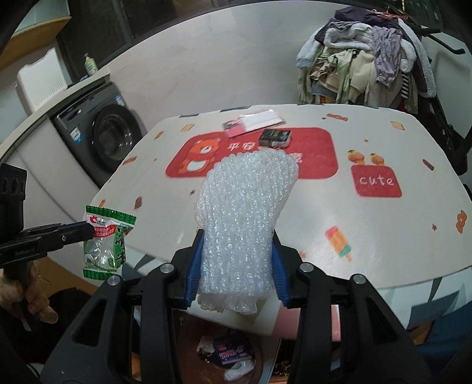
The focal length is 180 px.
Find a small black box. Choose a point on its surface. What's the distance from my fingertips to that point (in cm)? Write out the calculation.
Where the fingertips would meet: pixel (237, 239), depth ≈ 12.9 cm
Small black box: pixel (274, 136), depth ≈ 36.8 cm
Forward = object depth − fingertip depth = 36.8 − 12.9 = 23.9 cm
Right of the fingertips ≈ 8.1 cm
Down from the fingertips ≈ -14.7 cm
Distance = √(forward² + right² + down²) = √(23.9² + 8.1² + (-14.7)²) = 29.2 cm
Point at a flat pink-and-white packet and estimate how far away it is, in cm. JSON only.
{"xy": [254, 122], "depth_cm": 46.6}
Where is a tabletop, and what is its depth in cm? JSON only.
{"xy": [383, 233], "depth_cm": 18.4}
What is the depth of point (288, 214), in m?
0.256
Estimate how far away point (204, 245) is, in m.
0.106
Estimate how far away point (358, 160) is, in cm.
28.5
